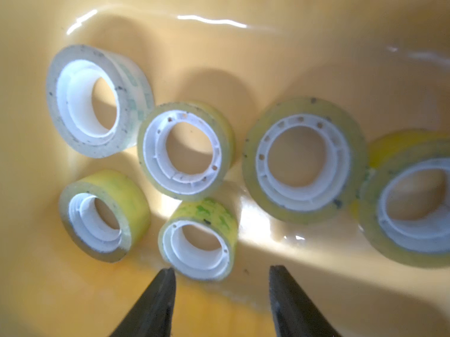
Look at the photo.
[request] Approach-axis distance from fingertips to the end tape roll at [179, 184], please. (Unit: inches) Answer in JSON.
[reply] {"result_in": 0.5}
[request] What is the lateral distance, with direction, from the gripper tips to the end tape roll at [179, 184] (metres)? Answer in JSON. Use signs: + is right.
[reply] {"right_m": -0.016}
